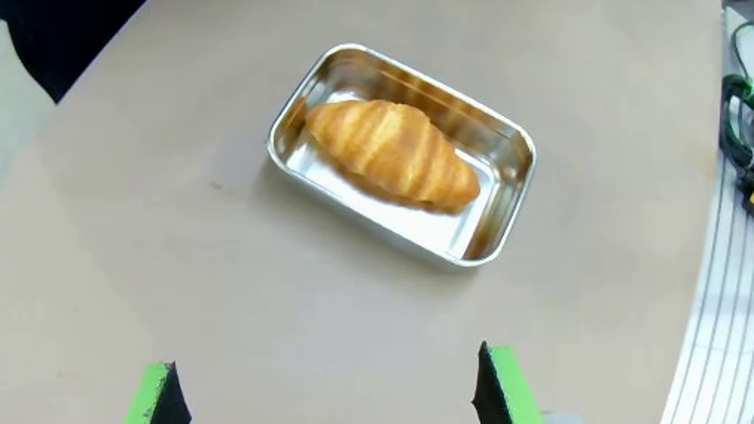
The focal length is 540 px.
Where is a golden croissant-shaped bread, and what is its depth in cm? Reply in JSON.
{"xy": [382, 142], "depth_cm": 40.3}
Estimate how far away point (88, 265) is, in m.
0.392
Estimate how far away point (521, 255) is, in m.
0.421
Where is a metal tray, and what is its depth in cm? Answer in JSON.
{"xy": [469, 238], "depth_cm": 42.0}
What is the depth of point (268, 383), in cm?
37.2
